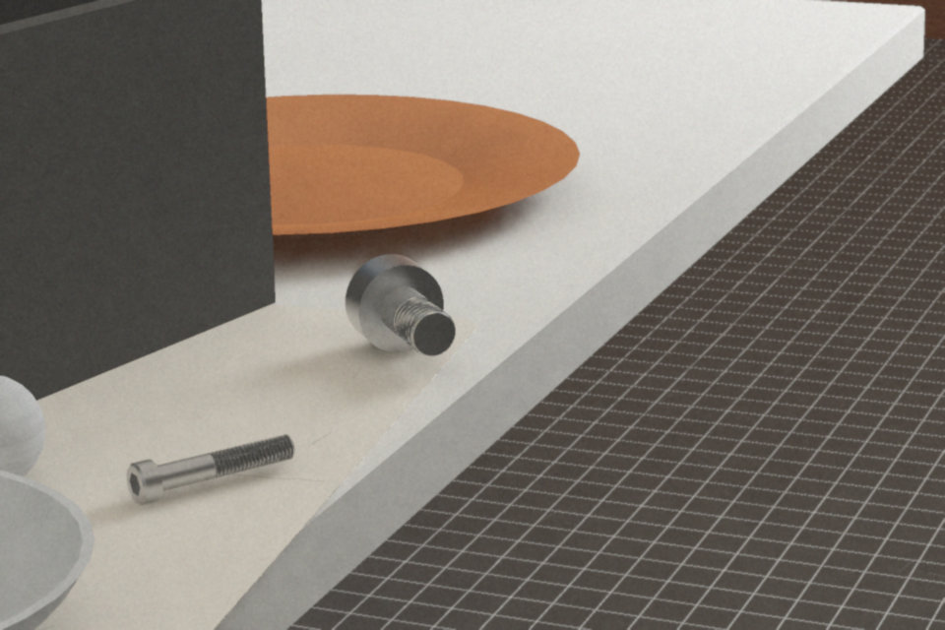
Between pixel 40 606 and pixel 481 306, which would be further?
pixel 481 306

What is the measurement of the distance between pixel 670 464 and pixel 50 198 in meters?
1.675

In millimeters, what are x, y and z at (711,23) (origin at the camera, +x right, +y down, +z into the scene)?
(126, -154, 1374)

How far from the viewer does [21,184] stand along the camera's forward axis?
81.3 cm

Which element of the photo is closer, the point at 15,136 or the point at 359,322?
the point at 15,136

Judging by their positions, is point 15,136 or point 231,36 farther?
point 231,36

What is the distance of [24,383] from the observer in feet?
2.718

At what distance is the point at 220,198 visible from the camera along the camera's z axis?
2.931 feet

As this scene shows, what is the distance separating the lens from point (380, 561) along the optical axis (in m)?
2.254

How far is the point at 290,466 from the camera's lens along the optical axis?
776 mm

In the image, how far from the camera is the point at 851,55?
1.292 metres

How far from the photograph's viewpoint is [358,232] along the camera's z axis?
3.291 ft

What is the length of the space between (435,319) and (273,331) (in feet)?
0.263

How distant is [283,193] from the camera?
105.3 cm

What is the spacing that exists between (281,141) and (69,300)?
30.1 centimetres

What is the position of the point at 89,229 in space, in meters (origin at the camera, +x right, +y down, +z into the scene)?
(-0.124, -0.028, 0.842)

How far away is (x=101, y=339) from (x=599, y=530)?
1.485 m
